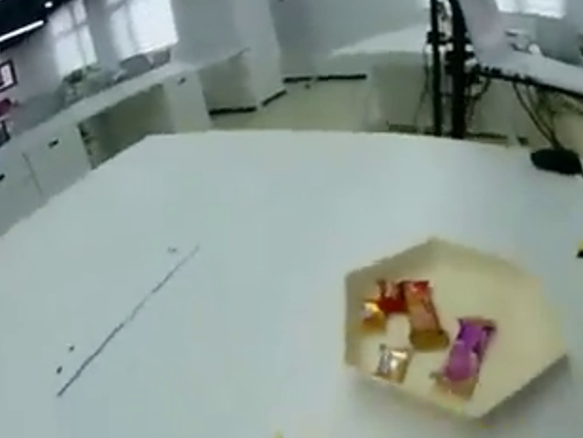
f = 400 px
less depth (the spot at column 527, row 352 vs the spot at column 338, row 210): the spot at column 527, row 352
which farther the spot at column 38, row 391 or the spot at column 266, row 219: the spot at column 266, row 219
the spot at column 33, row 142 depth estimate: 205.8 centimetres
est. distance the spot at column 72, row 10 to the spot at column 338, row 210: 678.2 centimetres
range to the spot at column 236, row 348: 37.7 centimetres
